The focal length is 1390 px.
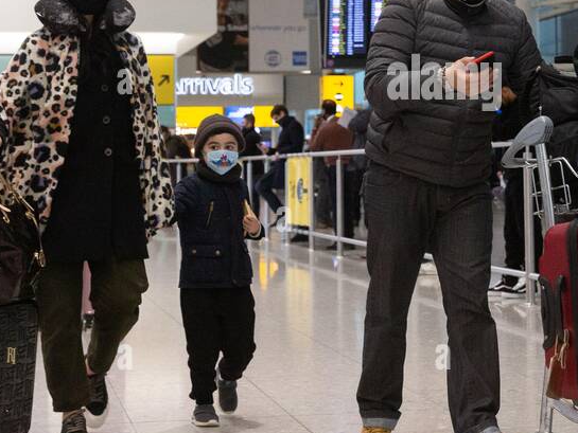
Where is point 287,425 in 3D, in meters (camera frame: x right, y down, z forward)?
(0.00, 0.77, 5.23)

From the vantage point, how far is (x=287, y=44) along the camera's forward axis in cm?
3024

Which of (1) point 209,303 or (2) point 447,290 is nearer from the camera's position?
(2) point 447,290

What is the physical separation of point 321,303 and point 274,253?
6042 millimetres

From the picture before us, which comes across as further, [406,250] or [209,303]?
[209,303]

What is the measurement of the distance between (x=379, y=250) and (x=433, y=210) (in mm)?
216

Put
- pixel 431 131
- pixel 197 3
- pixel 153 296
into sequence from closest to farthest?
pixel 431 131, pixel 153 296, pixel 197 3

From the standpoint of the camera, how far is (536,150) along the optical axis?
420 centimetres

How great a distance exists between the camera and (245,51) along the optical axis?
132 feet

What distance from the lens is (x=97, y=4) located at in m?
4.80

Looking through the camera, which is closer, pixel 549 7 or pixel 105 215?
pixel 105 215

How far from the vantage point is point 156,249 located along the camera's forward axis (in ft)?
55.7

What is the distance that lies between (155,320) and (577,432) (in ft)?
15.4

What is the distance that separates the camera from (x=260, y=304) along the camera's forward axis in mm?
9921

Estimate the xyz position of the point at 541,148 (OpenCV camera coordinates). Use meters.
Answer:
(0.75, -0.20, 4.09)

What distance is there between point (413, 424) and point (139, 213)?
4.17 ft

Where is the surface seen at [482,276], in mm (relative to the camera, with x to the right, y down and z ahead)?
(601, 190, 4315)

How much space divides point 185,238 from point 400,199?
53.9 inches

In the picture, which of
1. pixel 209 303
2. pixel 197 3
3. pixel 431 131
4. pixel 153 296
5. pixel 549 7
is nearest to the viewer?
pixel 431 131

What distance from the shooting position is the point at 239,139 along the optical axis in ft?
18.5

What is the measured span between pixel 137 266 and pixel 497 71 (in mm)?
1551

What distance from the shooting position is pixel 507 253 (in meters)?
10.2

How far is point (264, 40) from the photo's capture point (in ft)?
98.6
